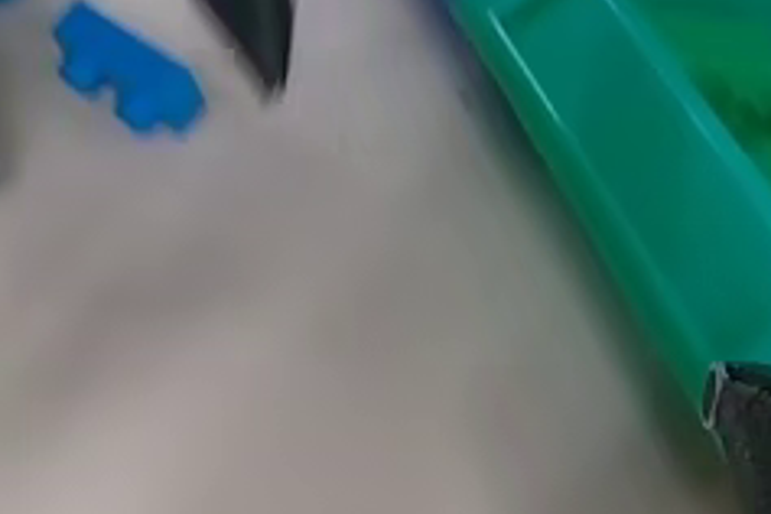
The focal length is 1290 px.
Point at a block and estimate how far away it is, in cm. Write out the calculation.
Location: (157, 95)
Edges: (57, 30), (195, 122)
Apparent size = sqrt((195 - 57)**2 + (122 - 30)**2) = 166 px
True size ~ 3.4 cm
Depth = focal length * true size / apparent size = 1290 * 3.4 / 166 = 26.4 cm
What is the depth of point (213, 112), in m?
0.268
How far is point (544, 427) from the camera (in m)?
0.221
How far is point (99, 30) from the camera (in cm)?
26.4
